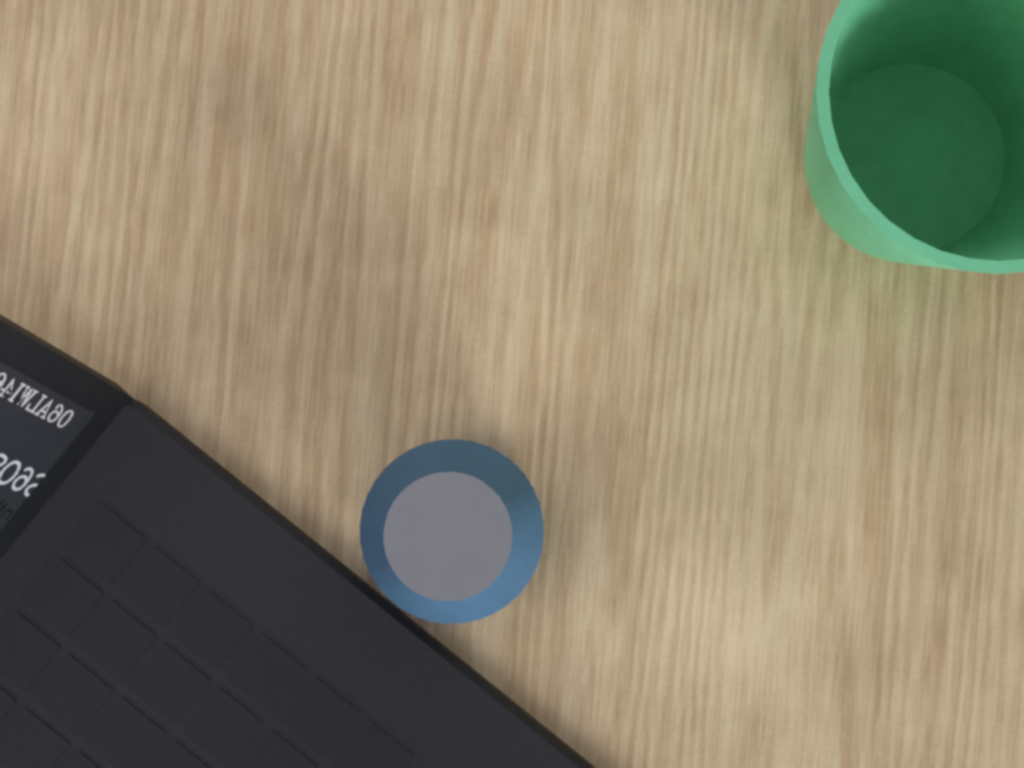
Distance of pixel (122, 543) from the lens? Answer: About 56.8 cm.
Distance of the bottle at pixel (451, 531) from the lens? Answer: About 47.7 cm.
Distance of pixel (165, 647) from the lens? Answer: About 56.7 cm.
